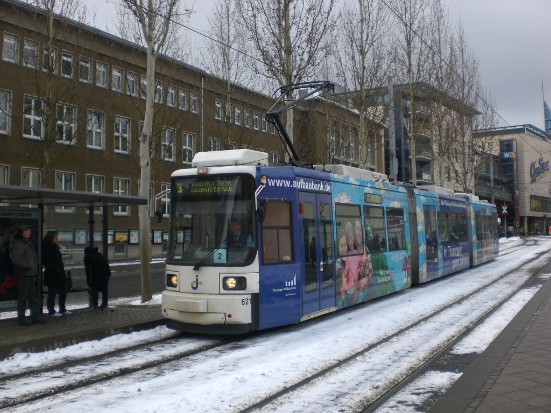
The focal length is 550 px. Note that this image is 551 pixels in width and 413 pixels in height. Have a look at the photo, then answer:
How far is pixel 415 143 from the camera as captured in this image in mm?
31406

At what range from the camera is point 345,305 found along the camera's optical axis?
37.3ft

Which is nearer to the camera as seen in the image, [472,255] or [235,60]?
[472,255]

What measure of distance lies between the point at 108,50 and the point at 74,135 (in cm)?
856

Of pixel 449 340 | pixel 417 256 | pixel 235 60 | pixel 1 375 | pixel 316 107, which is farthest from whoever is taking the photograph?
pixel 316 107

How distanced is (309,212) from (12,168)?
2190 cm

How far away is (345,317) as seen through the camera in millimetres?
11227

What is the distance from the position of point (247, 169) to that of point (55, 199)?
4.03 m

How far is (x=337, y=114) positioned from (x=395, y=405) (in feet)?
78.6

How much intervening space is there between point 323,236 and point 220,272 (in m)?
2.53

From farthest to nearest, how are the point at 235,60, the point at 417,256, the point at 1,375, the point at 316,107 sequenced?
the point at 316,107 > the point at 235,60 > the point at 417,256 > the point at 1,375

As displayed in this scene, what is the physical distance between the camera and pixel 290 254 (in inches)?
375

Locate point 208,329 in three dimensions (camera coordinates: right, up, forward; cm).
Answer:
(-109, -200, 893)

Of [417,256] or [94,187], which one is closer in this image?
[417,256]

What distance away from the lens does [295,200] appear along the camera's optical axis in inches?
386

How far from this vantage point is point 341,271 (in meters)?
11.1

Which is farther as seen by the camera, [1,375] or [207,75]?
[207,75]

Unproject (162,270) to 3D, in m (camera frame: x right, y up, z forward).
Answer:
(-5.50, -3.10, 26.73)

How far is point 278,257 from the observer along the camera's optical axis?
930 cm

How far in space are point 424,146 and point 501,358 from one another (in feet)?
100

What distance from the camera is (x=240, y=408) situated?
17.9ft

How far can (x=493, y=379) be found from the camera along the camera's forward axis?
617 centimetres

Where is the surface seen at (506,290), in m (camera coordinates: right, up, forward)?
(6.36, -2.31, 15.18)
